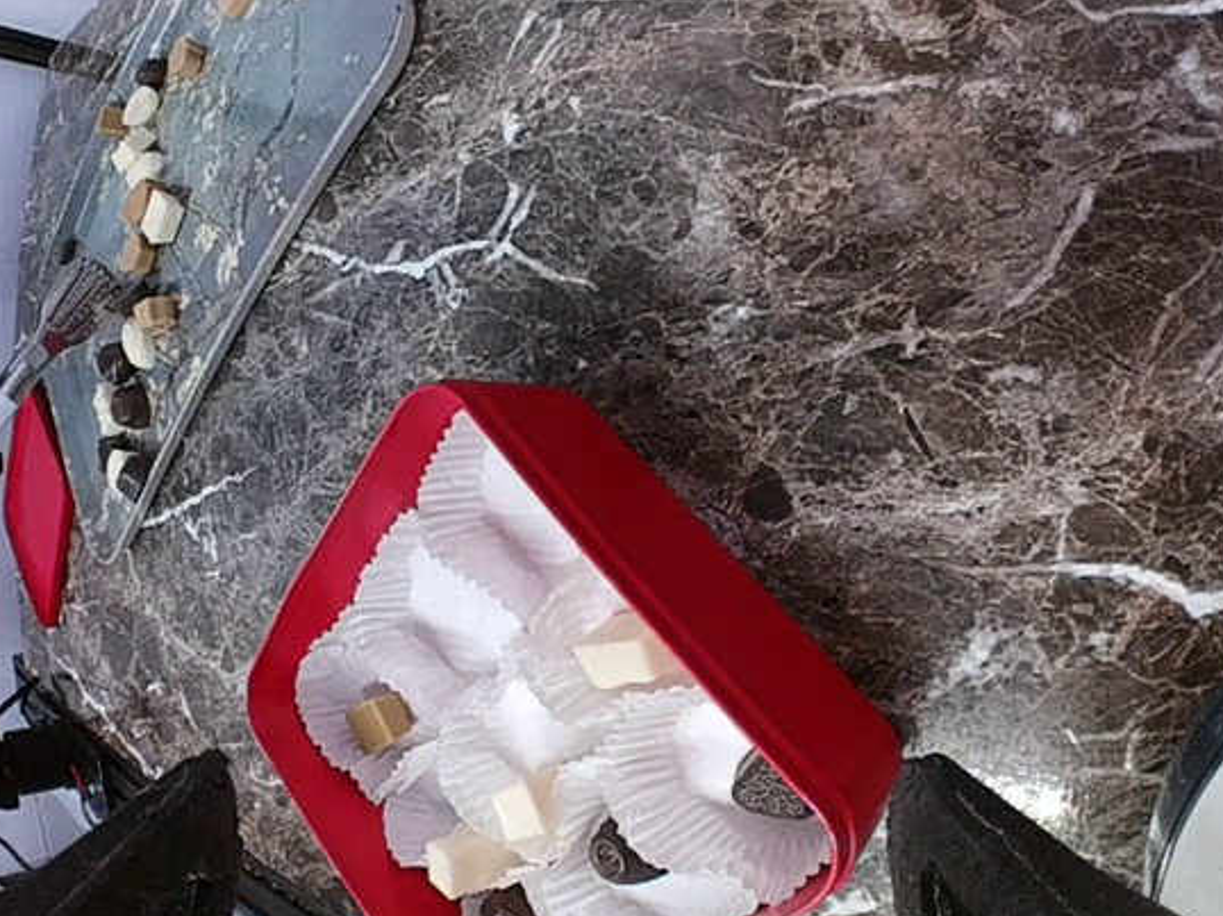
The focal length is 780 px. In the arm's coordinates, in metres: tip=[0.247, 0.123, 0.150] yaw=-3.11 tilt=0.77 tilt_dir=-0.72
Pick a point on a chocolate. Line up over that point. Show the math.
Chocolate: pixel (619, 864)
Where the gripper would land: (849, 614)
Error right in the picture ~ -0.066 m
Error up in the picture ~ -0.090 m
Picture right, in the arm's axes = (cos(yaw), sin(yaw)) = (cos(-3.11), sin(-3.11)) = (-1.000, -0.032)
Picture up, in the arm's axes = (-sin(yaw), cos(yaw)) = (0.032, -1.000)
Move = error right * picture right + error up * picture up = -0.066 * (-1.000, -0.032) + (-0.090) * (0.032, -1.000) = (0.063, 0.092) m
Goal = tip + move = (0.247, 0.123) + (0.063, 0.092) = (0.310, 0.215) m
Length of the move = sqrt(0.063**2 + 0.092**2) = 0.112 m
Lined up already (within 0.02 m)? 0.112 >= 0.02, so no
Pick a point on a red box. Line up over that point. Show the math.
Red box: pixel (721, 621)
Where the gripper would land: (849, 614)
Error right in the picture ~ -0.024 m
Error up in the picture ~ 0.004 m
Picture right, in the arm's axes = (cos(yaw), sin(yaw)) = (cos(-3.11), sin(-3.11)) = (-1.000, -0.032)
Picture up, in the arm's axes = (-sin(yaw), cos(yaw)) = (0.032, -1.000)
Move = error right * picture right + error up * picture up = -0.024 * (-1.000, -0.032) + 0.004 * (0.032, -1.000) = (0.024, -0.003) m
Goal = tip + move = (0.247, 0.123) + (0.024, -0.003) = (0.271, 0.120) m
Length of the move = sqrt(0.024**2 + (-0.003)**2) = 0.024 m
Lined up already (within 0.02 m)? 0.024 >= 0.02, so no
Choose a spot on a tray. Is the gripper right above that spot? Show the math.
Tray: pixel (255, 132)
Where the gripper would land: (849, 614)
Error right in the picture ~ -0.300 m
Error up in the picture ~ 0.224 m
Picture right, in the arm's axes = (cos(yaw), sin(yaw)) = (cos(-3.11), sin(-3.11)) = (-1.000, -0.032)
Picture up, in the arm's axes = (-sin(yaw), cos(yaw)) = (0.032, -1.000)
Move = error right * picture right + error up * picture up = -0.300 * (-1.000, -0.032) + 0.224 * (0.032, -1.000) = (0.307, -0.214) m
Goal = tip + move = (0.247, 0.123) + (0.307, -0.214) = (0.554, -0.091) m
Length of the move = sqrt(0.307**2 + (-0.214)**2) = 0.374 m
Lined up (within 0.02 m)? 0.374 >= 0.02, so no
